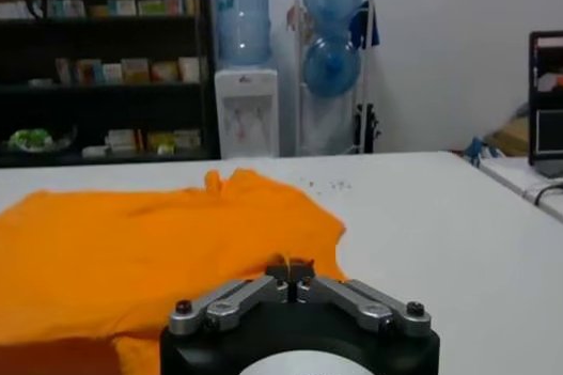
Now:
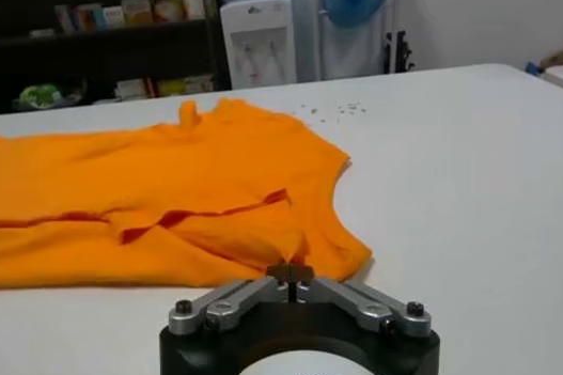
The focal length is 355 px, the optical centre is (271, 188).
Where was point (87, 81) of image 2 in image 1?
[77, 128]
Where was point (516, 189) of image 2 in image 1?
[459, 254]
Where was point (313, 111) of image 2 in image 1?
[311, 184]
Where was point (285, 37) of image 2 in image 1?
[271, 105]
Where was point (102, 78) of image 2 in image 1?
[93, 127]
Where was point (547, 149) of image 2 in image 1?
[480, 225]
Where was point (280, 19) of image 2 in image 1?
[267, 89]
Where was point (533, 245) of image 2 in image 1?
[469, 292]
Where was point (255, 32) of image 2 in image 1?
[245, 98]
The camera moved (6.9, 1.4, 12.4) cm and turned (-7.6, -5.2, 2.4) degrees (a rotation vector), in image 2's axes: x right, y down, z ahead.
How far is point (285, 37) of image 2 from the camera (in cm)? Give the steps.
Match in image 1: (271, 105)
Lens distortion: small
Without the rotation = (271, 105) rotated by (7.6, 5.2, -2.4) degrees = (299, 52)
Parallax in y = 52 - 37 = 15 px
Pixels from centre = 52 - 188 = -136 px
Depth = (focal length · move down - pixels from centre · move ahead) / parallax = (355 · 1.4 - (-136) · 12.4) / 15 = (497 - (-1686.4)) / 15 = 2183.4 / 15 = 145.6 cm
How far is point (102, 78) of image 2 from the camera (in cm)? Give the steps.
Match in image 1: (93, 127)
Lens distortion: small
Without the rotation = (93, 127) rotated by (7.6, 5.2, -2.4) degrees = (124, 88)
Parallax in x = 124 - 102 = 22 px
Pixels from centre = 124 - 271 = -147 px
Depth = (focal length · move right - pixels from centre · move ahead) / parallax = (355 · 6.9 - (-147) · 12.4) / 22 = (2449.5 - (-1822.8)) / 22 = 4272.3 / 22 = 194.2 cm
